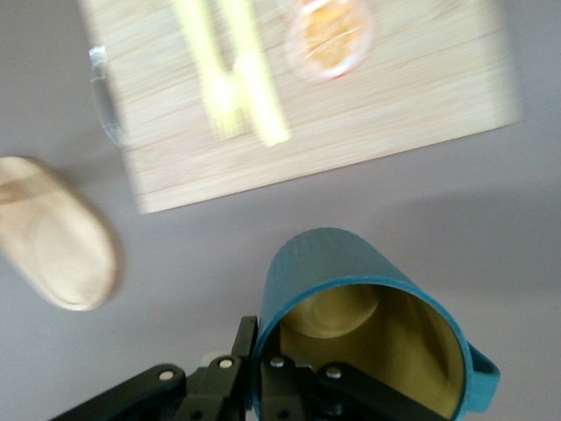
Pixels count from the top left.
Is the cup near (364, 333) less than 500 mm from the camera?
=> Yep.
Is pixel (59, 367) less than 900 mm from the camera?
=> Yep.
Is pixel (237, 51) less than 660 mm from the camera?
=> Yep.
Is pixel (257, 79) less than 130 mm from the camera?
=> Nope.
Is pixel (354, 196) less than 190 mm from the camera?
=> Nope.
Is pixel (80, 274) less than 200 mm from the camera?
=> Nope.
